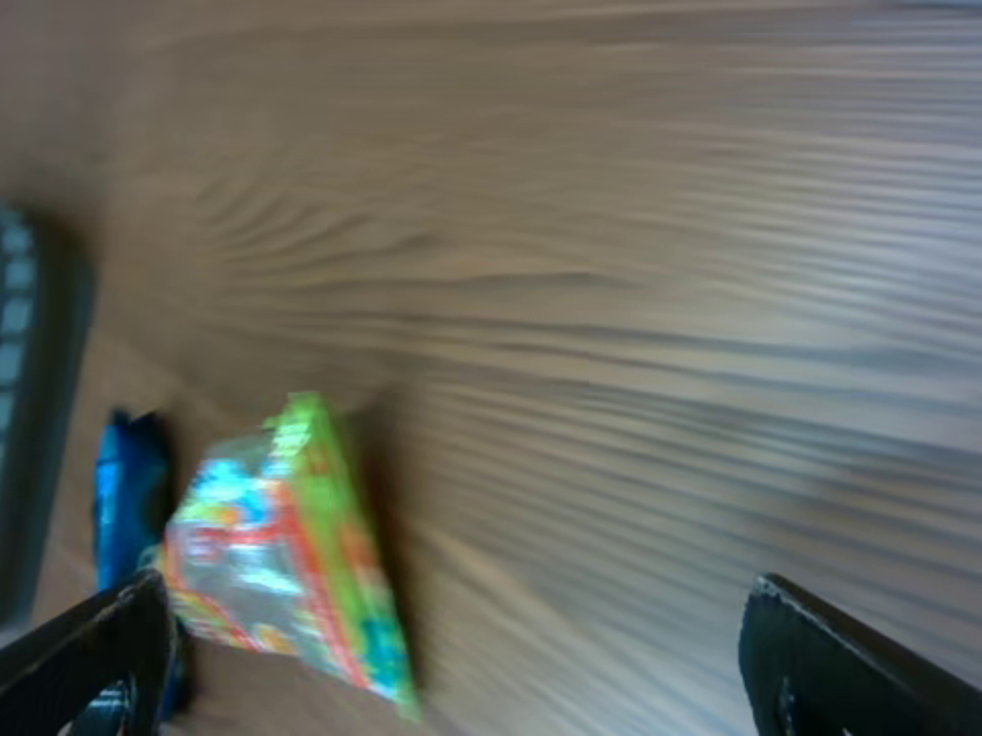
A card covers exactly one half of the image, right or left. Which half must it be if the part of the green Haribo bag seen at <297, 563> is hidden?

left

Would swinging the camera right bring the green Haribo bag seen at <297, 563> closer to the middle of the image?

no

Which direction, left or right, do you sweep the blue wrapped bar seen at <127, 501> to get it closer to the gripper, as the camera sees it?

right

